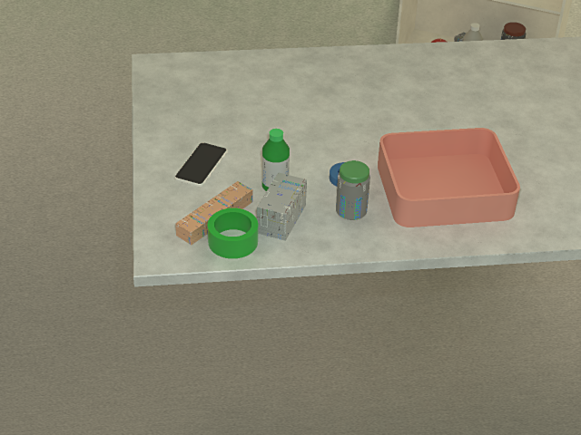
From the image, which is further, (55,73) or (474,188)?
(55,73)

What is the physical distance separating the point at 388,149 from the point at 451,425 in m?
0.885

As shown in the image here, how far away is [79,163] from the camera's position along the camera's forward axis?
373.3 centimetres

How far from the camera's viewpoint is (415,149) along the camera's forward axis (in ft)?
8.015

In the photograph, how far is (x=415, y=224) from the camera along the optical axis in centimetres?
227.7

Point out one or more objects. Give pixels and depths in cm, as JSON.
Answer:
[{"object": "jar", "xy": [352, 190], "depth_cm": 223.4}, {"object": "phone", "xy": [201, 164], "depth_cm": 241.2}]

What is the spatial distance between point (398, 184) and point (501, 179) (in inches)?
8.84

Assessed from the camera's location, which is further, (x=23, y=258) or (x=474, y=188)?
(x=23, y=258)

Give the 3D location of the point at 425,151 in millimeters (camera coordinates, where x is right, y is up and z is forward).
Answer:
(303, 148, 2452)

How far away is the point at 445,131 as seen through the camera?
242.2 cm

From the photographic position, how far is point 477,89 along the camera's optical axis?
2.681 m

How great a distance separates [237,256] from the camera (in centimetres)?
219.1

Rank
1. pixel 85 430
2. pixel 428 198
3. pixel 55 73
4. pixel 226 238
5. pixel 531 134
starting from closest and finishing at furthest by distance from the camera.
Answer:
pixel 226 238
pixel 428 198
pixel 531 134
pixel 85 430
pixel 55 73

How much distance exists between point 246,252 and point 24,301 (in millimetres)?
1259

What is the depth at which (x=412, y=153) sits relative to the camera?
2450mm

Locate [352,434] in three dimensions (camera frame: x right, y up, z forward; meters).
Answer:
(0.165, -0.576, 2.886)

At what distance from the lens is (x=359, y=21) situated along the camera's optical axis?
4.500 m

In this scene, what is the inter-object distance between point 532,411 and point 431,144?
3.052 ft
